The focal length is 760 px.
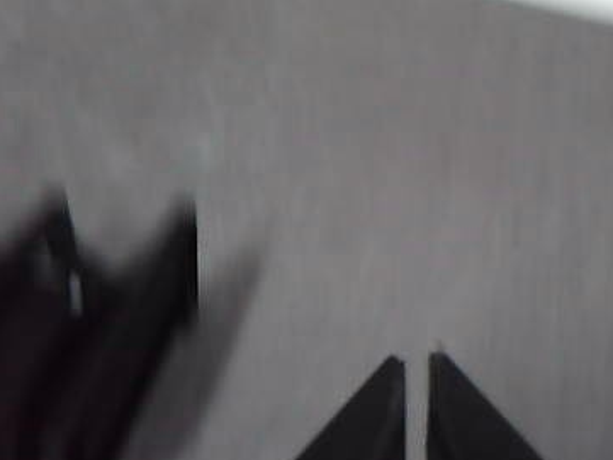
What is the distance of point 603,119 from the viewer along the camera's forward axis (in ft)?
1.684

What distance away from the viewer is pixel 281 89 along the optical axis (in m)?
0.502

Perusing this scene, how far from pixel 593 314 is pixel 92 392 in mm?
259

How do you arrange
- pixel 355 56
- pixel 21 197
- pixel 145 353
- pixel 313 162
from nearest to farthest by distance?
pixel 145 353 < pixel 21 197 < pixel 313 162 < pixel 355 56

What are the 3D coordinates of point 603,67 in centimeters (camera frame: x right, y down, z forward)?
(22.7, -12.5, 56.0)

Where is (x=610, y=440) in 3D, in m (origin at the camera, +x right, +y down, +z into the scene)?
(0.142, 0.099, 0.348)

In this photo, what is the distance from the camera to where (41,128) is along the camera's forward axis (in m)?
0.457

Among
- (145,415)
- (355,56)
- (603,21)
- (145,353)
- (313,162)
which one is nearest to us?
(145,353)

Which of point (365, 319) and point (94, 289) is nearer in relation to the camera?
point (94, 289)

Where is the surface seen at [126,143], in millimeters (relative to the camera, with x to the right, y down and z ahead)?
(-101, -50, 455)

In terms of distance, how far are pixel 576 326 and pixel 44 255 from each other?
0.842 ft

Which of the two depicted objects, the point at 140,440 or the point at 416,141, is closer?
the point at 140,440

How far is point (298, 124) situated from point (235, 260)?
11.6 centimetres

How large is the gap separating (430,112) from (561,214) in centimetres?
11.3

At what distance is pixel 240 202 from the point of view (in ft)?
1.415

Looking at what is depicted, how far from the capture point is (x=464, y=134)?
1.600 ft

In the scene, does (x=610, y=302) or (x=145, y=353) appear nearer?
(x=145, y=353)

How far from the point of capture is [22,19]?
523mm

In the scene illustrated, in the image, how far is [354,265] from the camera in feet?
1.337

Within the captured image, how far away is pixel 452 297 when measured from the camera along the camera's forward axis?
398 millimetres

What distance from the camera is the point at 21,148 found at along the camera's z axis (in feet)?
1.456

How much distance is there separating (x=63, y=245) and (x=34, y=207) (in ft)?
0.297
